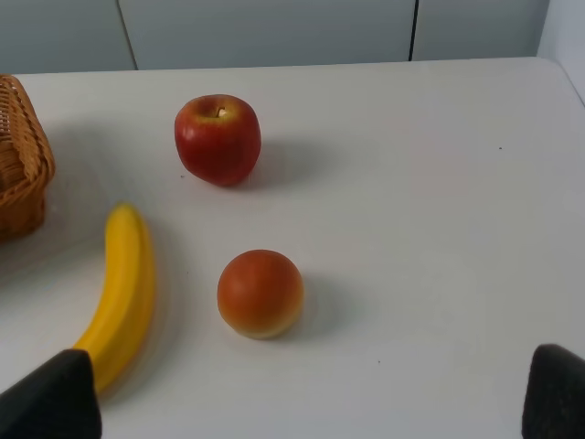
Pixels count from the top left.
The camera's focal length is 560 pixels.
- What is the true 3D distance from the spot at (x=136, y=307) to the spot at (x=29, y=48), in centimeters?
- 56.6 cm
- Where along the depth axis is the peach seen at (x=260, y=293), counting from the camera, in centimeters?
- 39.6 cm
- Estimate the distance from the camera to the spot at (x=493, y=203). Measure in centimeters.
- 51.4 cm
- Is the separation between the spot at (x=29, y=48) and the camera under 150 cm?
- yes
